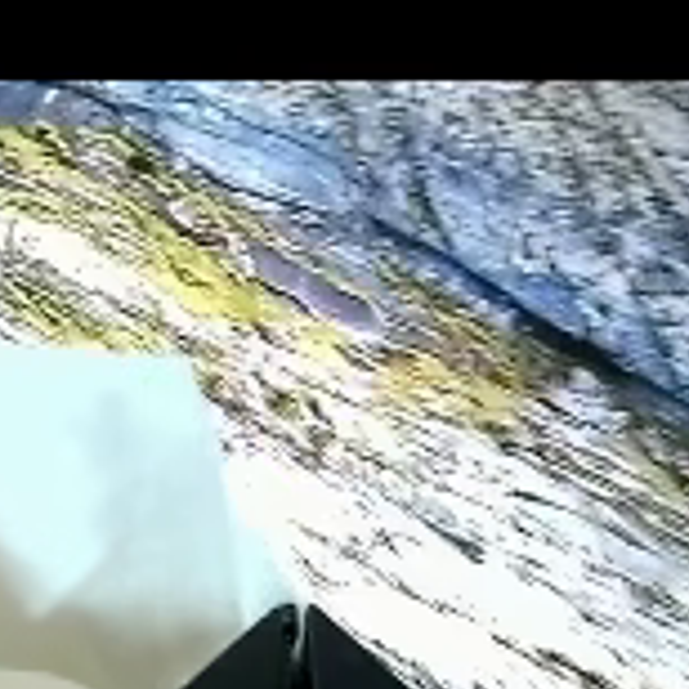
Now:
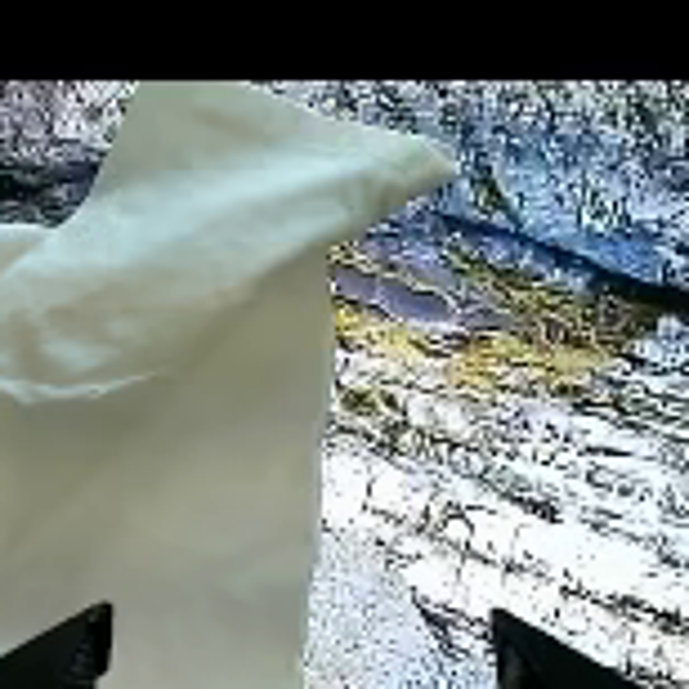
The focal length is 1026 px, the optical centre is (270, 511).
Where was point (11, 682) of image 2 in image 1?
on the gripper
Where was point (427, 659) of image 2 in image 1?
out of view
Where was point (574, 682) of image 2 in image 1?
on the gripper
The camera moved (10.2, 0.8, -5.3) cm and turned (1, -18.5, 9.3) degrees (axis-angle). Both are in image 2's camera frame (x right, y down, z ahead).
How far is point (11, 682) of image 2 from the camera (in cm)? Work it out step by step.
Same point in image 1: it moves with the camera, so can't triangulate
Depth by eye ≈ 13.3 cm
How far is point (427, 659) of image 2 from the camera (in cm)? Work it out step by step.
Same point in image 1: out of view, so can't triangulate
Depth by eye ≈ 49.2 cm
